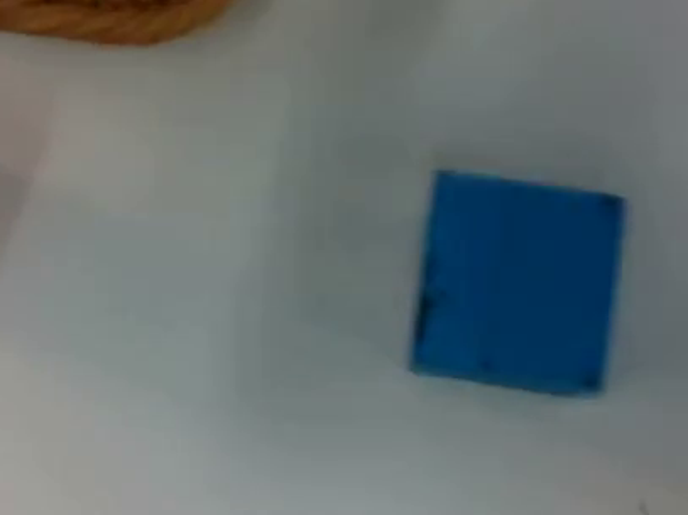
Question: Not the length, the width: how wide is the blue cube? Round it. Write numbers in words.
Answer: Five centimetres

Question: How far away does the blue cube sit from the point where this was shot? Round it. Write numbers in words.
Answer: Twenty-six centimetres

